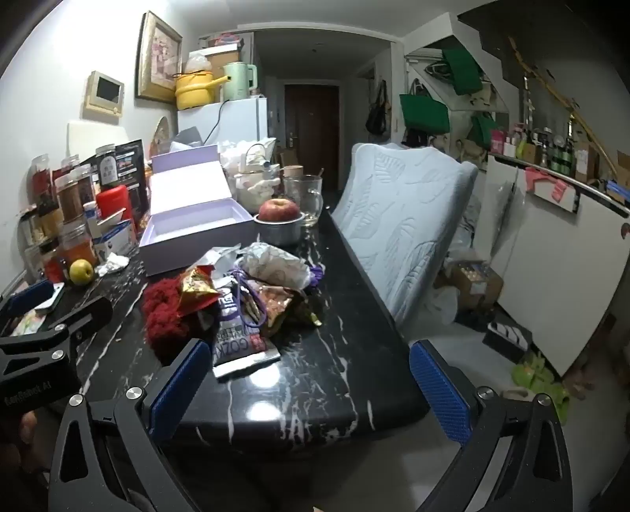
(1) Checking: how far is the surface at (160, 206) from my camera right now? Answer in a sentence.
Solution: The depth of the surface at (160, 206) is 52.6 cm.
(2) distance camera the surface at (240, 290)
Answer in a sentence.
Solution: The camera sees the surface at (240, 290) at a depth of 25.6 cm.
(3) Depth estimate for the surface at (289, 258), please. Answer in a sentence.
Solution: Seen from the camera, the surface at (289, 258) lies at a depth of 28.6 cm.
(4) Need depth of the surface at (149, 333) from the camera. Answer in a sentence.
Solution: Along the camera's viewing axis, the surface at (149, 333) is 20.4 cm out.
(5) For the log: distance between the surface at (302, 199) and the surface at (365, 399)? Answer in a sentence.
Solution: The distance of the surface at (302, 199) from the surface at (365, 399) is about 42.6 cm.
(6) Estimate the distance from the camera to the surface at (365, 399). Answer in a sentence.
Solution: The surface at (365, 399) sits 18.8 cm from the camera.
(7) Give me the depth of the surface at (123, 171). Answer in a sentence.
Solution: The surface at (123, 171) appears at a camera distance of 50.1 cm.
